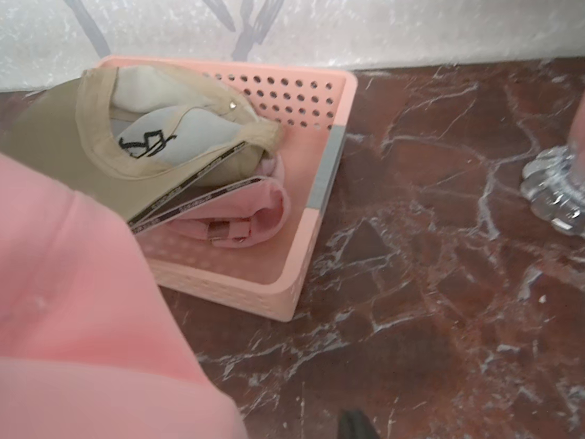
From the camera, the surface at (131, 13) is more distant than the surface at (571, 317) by 19.7 centimetres.
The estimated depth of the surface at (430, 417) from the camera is 24.8 centimetres.
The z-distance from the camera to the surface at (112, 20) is 47.5 centimetres.
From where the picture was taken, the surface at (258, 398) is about 26.8 centimetres away.
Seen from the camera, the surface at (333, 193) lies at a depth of 35.8 centimetres.
